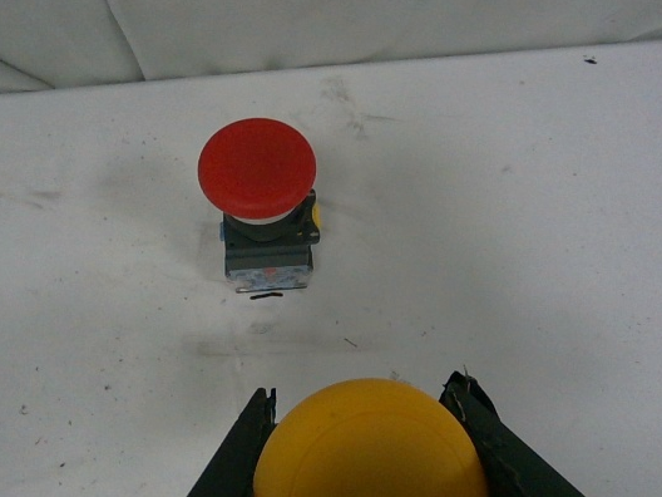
If a visual-servo error is the red-capped button @ <255, 162>'s pixel position minus the yellow button @ <369, 480>'s, does the x part of that error point left or right?
left
Suppose a detector swapped the horizontal pixel positions of the yellow button @ <369, 480> and the red-capped button @ <255, 162>, with x growing rightward. Would the x-value it gives the red-capped button @ <255, 162> be too large or too small?
too large
